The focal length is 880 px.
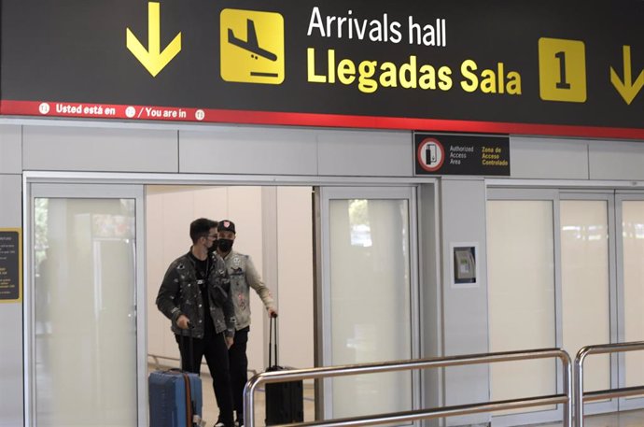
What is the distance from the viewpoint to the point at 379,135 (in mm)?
6781

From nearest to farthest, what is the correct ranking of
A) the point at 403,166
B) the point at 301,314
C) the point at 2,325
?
the point at 2,325 < the point at 403,166 < the point at 301,314

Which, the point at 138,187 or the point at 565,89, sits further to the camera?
the point at 565,89

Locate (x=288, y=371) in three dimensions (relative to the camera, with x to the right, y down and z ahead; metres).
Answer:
(-0.16, 0.78, 4.36)

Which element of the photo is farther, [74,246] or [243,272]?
[243,272]

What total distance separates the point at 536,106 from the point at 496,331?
1913mm

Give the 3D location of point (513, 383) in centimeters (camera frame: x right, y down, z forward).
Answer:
(164, 145, 753)

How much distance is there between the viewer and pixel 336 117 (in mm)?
6578

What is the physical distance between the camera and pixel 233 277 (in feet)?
24.6

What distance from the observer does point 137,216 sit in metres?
6.18

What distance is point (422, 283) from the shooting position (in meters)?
7.09

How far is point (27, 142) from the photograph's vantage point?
5766 mm

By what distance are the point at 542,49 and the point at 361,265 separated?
2405mm

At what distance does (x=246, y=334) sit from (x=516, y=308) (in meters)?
2.32

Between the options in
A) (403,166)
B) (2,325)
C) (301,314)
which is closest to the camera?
(2,325)

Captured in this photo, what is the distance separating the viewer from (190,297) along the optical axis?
6699 mm

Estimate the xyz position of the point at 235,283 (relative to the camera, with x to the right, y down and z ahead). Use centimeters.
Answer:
(-73, 60, 749)

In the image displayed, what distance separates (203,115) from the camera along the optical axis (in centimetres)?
617

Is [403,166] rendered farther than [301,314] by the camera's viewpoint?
No

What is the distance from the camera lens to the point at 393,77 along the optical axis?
681cm

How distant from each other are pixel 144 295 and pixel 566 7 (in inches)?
169

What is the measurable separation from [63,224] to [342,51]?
2.41 meters

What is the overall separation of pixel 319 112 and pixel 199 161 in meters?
0.98
